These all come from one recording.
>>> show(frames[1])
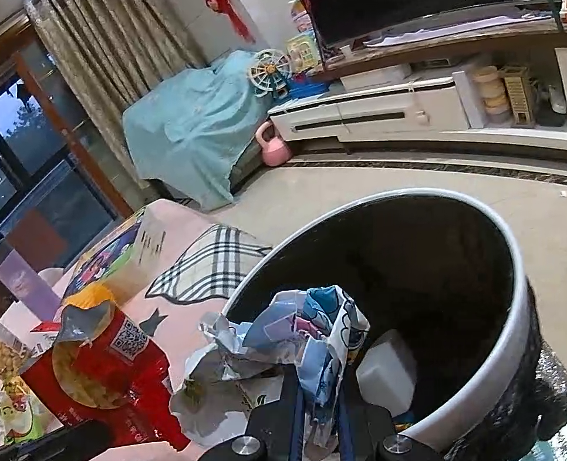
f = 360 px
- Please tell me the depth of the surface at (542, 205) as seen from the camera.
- around 82.0 centimeters
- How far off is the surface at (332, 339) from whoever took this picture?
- around 10.2 centimeters
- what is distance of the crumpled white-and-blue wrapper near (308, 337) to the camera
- around 10.3 centimeters
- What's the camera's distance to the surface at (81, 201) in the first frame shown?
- around 367.1 centimeters
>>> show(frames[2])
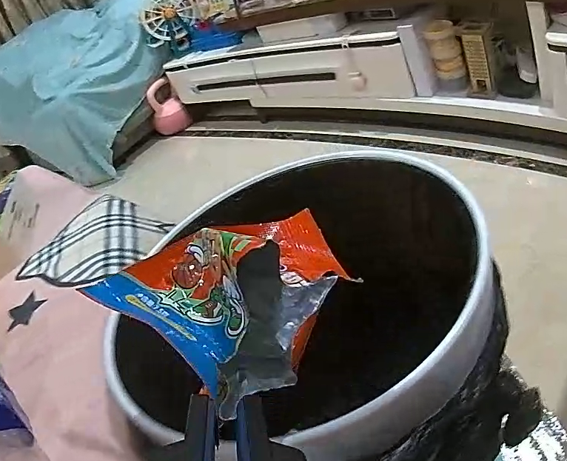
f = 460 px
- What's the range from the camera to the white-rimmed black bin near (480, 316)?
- around 15.9 centimeters
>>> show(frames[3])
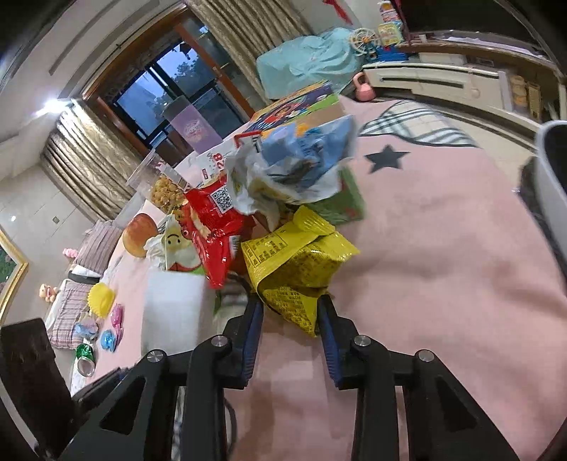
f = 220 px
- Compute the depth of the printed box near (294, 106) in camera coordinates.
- around 30.0 centimeters
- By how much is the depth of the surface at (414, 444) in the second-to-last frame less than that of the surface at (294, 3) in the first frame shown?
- 154.7 centimeters
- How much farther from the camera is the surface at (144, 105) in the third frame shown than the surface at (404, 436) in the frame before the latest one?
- 243.7 centimeters
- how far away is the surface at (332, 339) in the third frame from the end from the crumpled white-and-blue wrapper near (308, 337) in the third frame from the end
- around 0.7 centimeters
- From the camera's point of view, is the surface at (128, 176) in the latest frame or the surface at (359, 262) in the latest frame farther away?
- the surface at (128, 176) in the latest frame
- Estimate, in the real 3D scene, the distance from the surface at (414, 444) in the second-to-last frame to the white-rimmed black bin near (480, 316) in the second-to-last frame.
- around 5.4 centimeters
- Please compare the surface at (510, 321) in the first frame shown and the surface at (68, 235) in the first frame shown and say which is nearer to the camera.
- the surface at (510, 321) in the first frame shown
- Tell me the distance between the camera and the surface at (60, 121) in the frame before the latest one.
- around 176.2 centimeters
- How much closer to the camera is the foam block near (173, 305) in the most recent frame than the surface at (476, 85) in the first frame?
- 88.5 centimeters
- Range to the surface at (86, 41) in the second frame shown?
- around 189.6 centimeters
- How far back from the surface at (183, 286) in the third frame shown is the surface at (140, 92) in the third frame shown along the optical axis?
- around 227.1 centimeters
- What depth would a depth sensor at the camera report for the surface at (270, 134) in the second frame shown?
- around 165.3 centimeters
